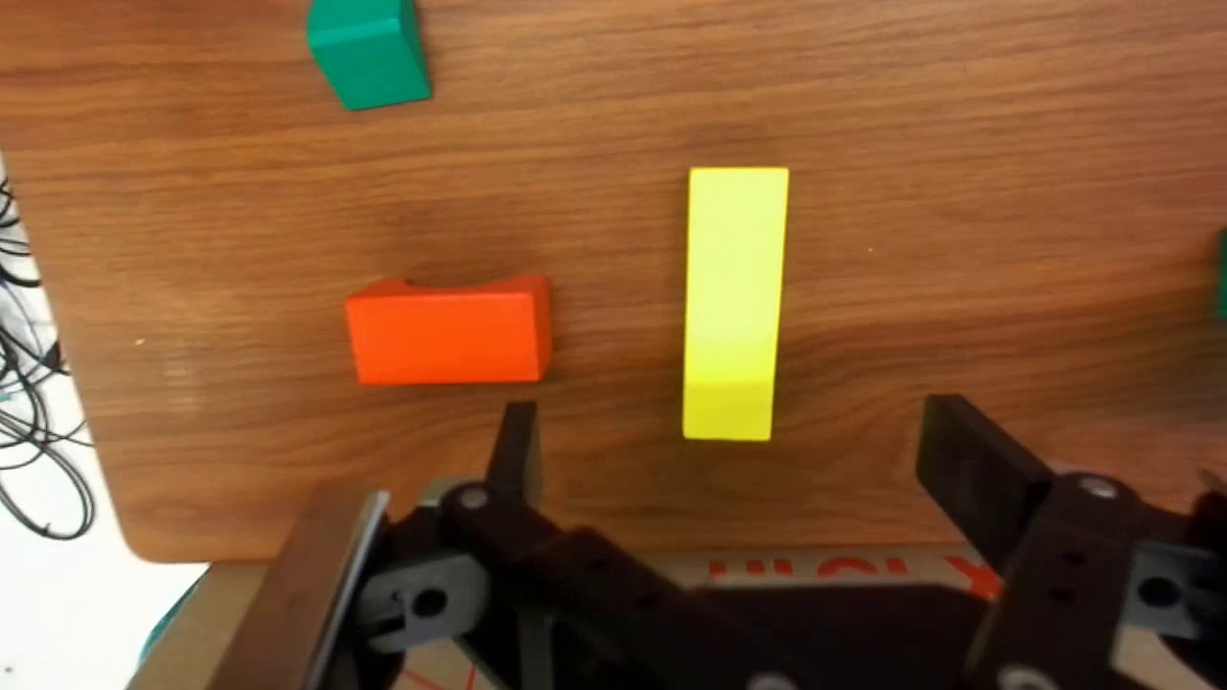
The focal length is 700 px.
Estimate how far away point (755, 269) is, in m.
0.224
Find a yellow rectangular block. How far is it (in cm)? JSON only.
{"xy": [739, 195], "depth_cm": 21.9}
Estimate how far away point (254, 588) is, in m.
0.292
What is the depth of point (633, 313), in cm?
25.3
